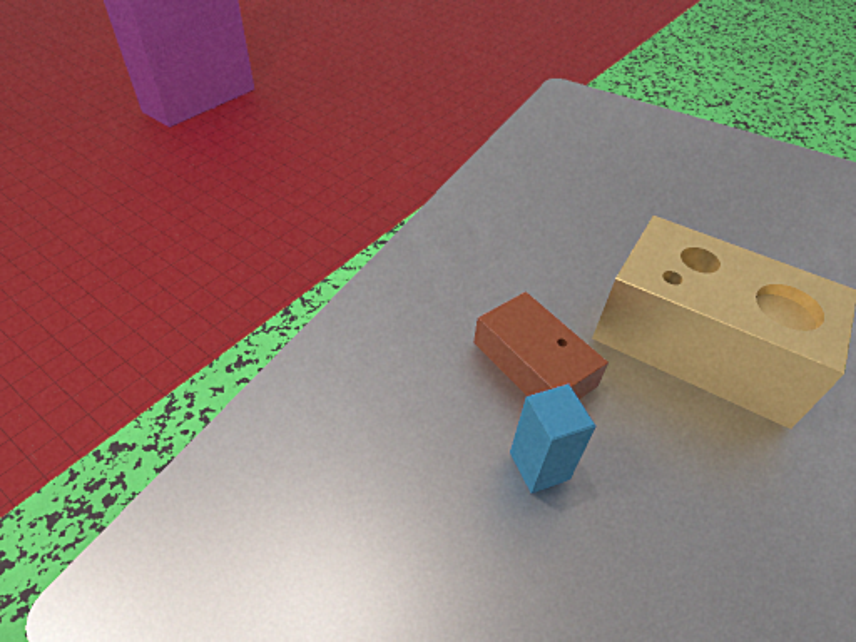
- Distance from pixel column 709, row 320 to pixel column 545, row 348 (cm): 8.4
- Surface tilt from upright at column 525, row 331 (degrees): 90
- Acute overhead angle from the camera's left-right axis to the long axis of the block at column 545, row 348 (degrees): 53
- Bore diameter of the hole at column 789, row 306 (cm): 3.4
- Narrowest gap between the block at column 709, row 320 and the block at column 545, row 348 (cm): 2.4
